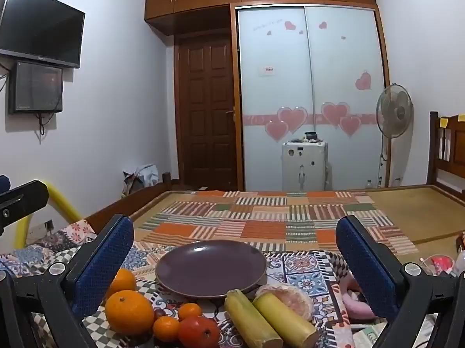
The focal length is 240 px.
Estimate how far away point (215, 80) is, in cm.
292.3
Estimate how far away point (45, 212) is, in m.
1.151
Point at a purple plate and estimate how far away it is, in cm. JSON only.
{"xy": [200, 270], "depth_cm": 40.1}
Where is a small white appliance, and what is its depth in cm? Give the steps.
Position in the image: (304, 161)
Edges: (282, 166), (326, 166)
Size in pixels = 326 - 282 = 44 px
Actual size ≈ 36.5 cm
Depth = focal length · actual size / size in pixels = 240 · 36.5 / 44 = 199.1 cm
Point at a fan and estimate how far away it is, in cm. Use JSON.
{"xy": [393, 111], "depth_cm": 155.8}
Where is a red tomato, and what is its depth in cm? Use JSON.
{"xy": [198, 333], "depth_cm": 20.9}
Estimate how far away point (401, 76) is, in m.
1.719
